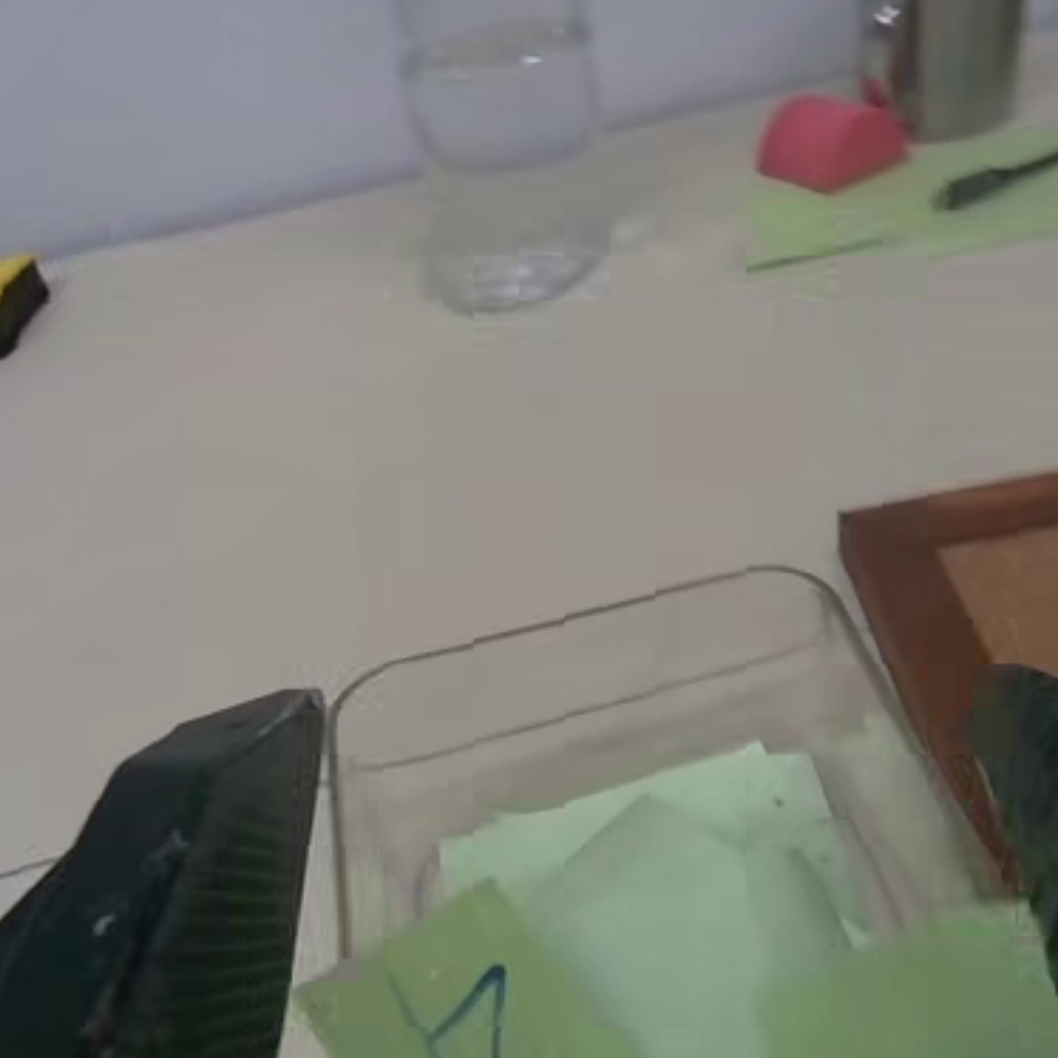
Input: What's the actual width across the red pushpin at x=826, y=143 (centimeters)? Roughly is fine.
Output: 6
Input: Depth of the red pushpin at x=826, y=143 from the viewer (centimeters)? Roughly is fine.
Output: 47
